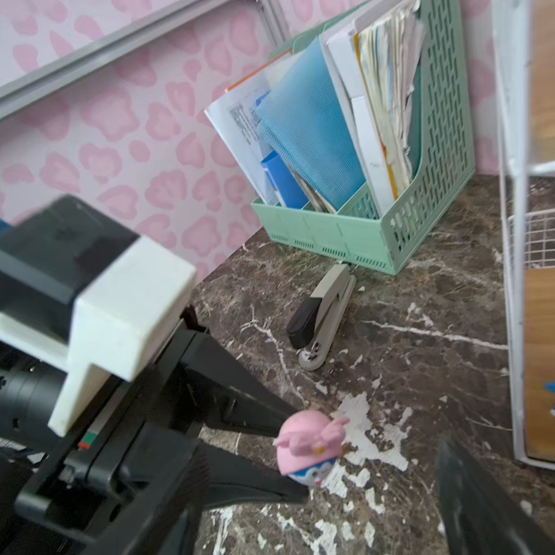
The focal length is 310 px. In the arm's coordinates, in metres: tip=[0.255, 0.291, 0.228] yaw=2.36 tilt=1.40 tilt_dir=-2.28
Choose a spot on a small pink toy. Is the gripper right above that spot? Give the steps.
Small pink toy: pixel (309, 440)
Spot straight below the gripper: below the image
Error right in the image ≈ -0.016 m
Error up in the image ≈ 0.019 m
Image right, in the arm's axes = (cos(yaw), sin(yaw)) = (cos(2.36), sin(2.36)) = (-0.710, 0.704)
Image up, in the arm's axes = (-sin(yaw), cos(yaw)) = (-0.704, -0.710)
Move = error right × image right + error up × image up = -0.016 × (-0.710, 0.704) + 0.019 × (-0.704, -0.710) = (-0.002, -0.025) m
New position = tip + move = (0.255, 0.291) + (-0.002, -0.025) = (0.253, 0.266) m
Length of the move = √((-0.002)² + (-0.025)²) = 0.025 m
Lined up (within 0.02 m)? 0.025 ≥ 0.02, so no
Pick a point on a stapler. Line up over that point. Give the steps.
Stapler: pixel (312, 326)
Spot straight below the gripper: below the image
Error right in the image ≈ -0.079 m
Error up in the image ≈ 0.224 m
Image right, in the arm's axes = (cos(yaw), sin(yaw)) = (cos(2.36), sin(2.36)) = (-0.710, 0.704)
Image up, in the arm's axes = (-sin(yaw), cos(yaw)) = (-0.704, -0.710)
Move = error right × image right + error up × image up = -0.079 × (-0.710, 0.704) + 0.224 × (-0.704, -0.710) = (-0.102, -0.215) m
New position = tip + move = (0.255, 0.291) + (-0.102, -0.215) = (0.153, 0.076) m
Length of the move = √((-0.102)² + (-0.215)²) = 0.238 m
Already lined up (within 0.02 m)? 0.238 ≥ 0.02, so no
